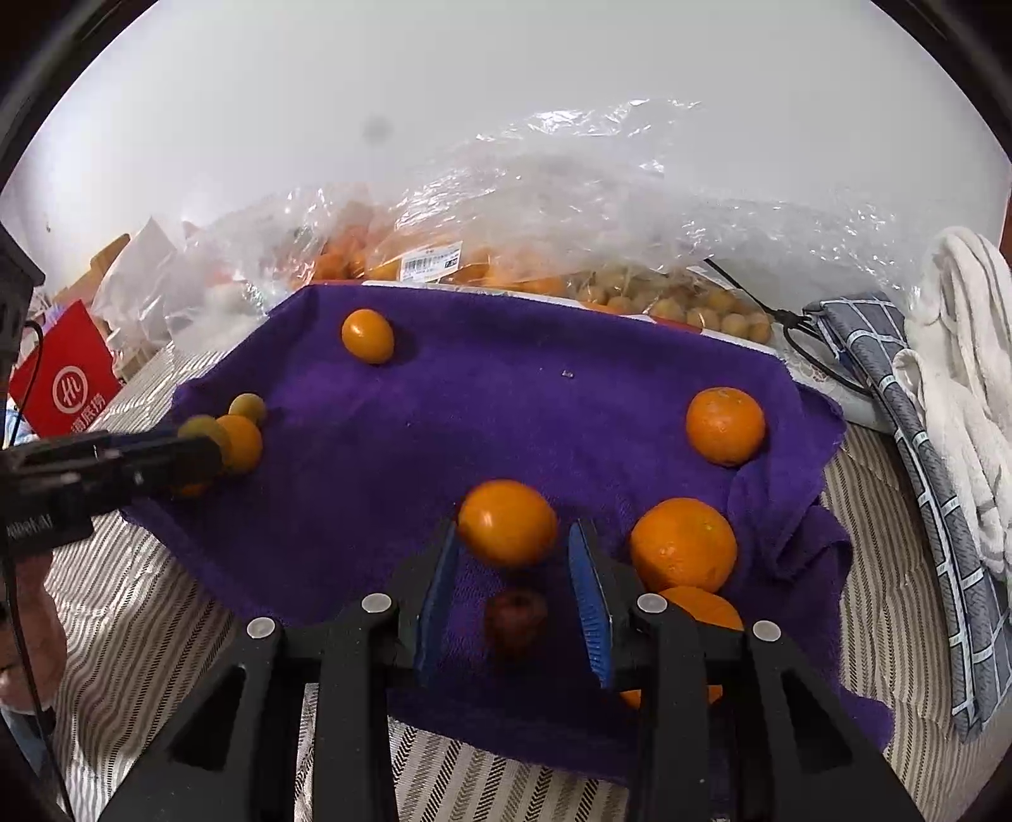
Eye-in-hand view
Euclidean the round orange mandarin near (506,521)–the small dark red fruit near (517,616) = 3.0 cm
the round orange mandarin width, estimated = 2.7 cm
